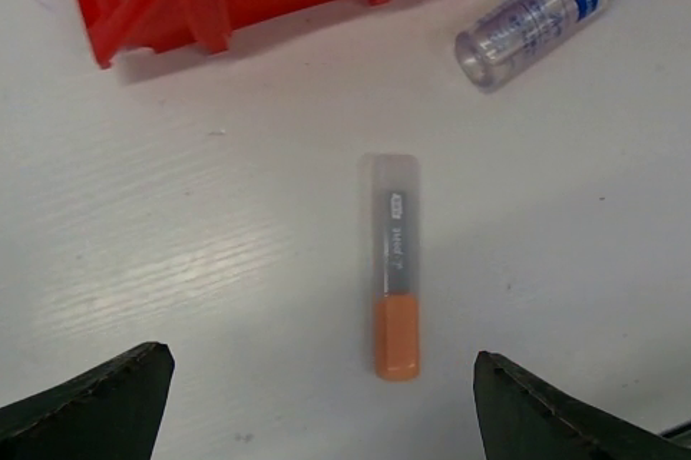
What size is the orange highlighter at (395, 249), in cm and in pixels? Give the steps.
Physical size ≈ 11.9 cm
Edges: (395, 155), (395, 380)
Size in pixels = 380 - 155 = 225 px
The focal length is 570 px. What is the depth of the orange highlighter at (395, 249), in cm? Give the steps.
Depth = focal length · physical size / size in pixels = 570 · 11.9 / 225 = 30.1 cm
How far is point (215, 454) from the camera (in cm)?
29.6
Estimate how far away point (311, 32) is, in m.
0.29
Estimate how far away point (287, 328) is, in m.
0.30
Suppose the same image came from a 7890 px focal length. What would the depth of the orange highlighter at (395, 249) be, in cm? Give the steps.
Depth = focal length · physical size / size in pixels = 7890 · 11.9 / 225 = 417.3 cm
